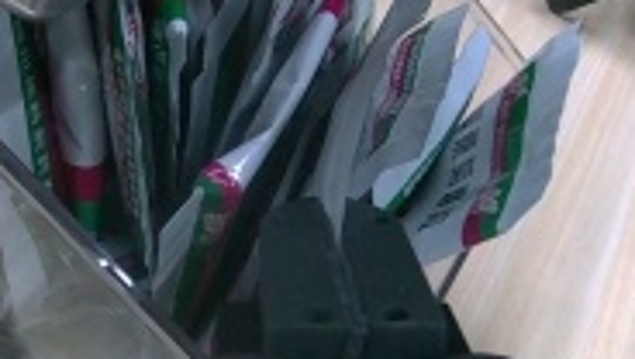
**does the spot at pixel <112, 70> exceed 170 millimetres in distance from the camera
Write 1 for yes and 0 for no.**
0

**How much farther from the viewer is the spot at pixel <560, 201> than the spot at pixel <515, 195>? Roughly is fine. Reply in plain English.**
About 154 millimetres further away.

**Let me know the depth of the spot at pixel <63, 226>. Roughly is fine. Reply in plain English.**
Somewhere near 99 millimetres.

